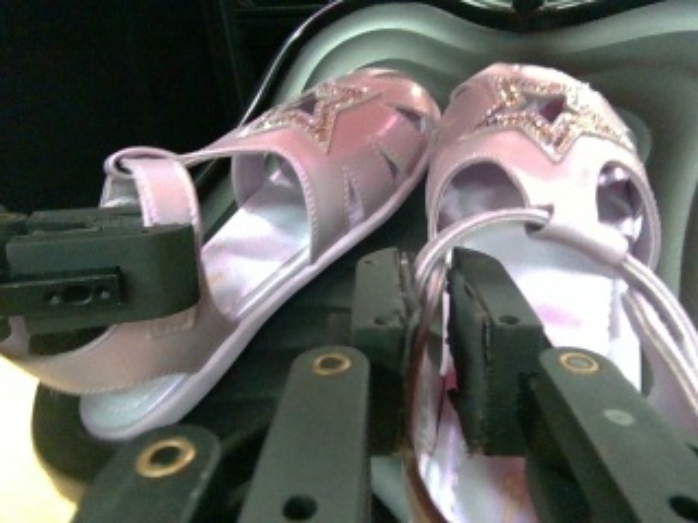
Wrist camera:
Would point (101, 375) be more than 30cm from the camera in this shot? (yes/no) no
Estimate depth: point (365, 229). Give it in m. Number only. 0.183
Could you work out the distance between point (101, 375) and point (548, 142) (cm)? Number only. 13.7
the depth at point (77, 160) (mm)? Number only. 1051
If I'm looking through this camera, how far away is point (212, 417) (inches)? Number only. 6.6
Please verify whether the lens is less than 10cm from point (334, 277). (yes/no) no
